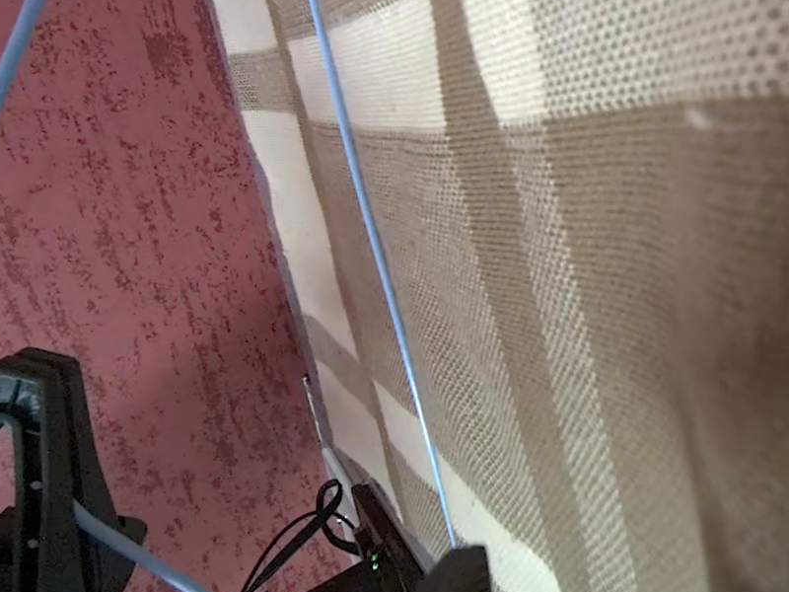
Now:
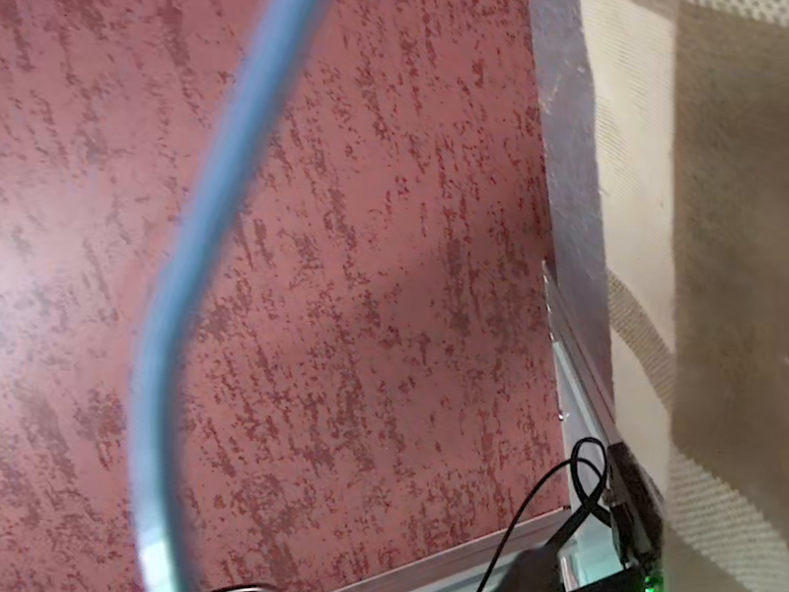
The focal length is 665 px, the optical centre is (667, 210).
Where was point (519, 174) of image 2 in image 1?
[268, 301]
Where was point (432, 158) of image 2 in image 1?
[178, 300]
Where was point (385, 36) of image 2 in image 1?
[121, 201]
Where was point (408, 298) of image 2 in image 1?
[167, 437]
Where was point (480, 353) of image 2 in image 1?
[251, 480]
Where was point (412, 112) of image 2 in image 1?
[154, 263]
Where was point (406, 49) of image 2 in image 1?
[143, 209]
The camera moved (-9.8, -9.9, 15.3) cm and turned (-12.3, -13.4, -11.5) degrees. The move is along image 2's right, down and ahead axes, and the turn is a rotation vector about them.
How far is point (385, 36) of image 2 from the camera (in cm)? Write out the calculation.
Same point in image 1: (121, 201)
Lens distortion: small, but non-square pixels can throw off triangulation
Depth by eye: about 49.0 cm
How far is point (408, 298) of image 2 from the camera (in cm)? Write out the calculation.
Same point in image 1: (167, 437)
Lens distortion: small, but non-square pixels can throw off triangulation
Depth by eye: about 57.0 cm
